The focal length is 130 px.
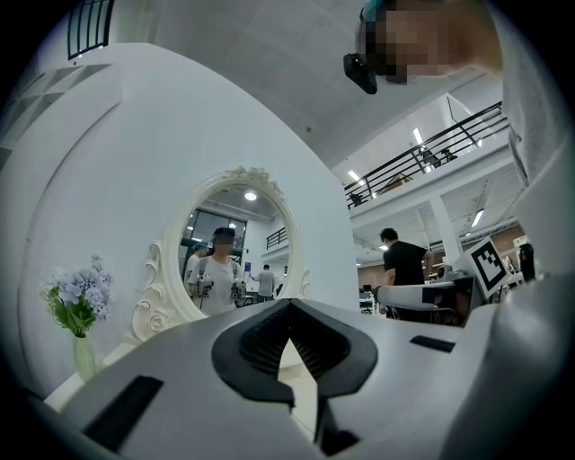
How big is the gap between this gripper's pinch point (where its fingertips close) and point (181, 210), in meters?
0.475

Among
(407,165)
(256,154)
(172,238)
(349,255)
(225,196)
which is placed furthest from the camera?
(407,165)

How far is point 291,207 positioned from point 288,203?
23 mm

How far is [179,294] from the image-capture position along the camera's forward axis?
0.310 meters

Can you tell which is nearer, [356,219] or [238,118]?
[238,118]

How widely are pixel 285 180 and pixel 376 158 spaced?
15.023ft

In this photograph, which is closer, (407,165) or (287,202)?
(287,202)

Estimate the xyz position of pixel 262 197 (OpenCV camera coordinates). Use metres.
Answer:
(-0.118, -0.159, 0.626)

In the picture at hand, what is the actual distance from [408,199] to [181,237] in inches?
154.82

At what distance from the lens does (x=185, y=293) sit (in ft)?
1.076

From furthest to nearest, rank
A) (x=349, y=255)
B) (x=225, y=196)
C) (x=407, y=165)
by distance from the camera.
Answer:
(x=407, y=165), (x=349, y=255), (x=225, y=196)

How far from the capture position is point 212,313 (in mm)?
368

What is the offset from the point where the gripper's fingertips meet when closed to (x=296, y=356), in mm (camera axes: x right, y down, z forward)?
(20, 368, 248)

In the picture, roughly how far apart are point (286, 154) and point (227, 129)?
0.393 m

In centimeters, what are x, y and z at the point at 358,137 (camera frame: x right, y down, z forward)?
(213.2, -281.8, 331.7)

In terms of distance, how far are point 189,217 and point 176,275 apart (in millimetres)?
197

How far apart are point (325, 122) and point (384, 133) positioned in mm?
1733

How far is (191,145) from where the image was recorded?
17.85 inches

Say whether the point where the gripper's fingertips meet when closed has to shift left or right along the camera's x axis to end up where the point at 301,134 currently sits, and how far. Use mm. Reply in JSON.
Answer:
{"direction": "right", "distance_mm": 416}

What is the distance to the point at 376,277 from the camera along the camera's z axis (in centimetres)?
605.9

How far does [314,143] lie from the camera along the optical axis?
3.916 m

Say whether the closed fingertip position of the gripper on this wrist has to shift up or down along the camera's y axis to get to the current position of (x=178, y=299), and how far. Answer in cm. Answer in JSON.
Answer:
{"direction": "down", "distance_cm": 14.5}

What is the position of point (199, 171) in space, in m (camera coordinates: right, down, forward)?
(-0.346, -0.236, 0.456)

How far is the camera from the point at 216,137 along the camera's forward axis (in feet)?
1.758

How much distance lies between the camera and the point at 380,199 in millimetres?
3052

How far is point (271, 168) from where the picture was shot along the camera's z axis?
69.6 cm
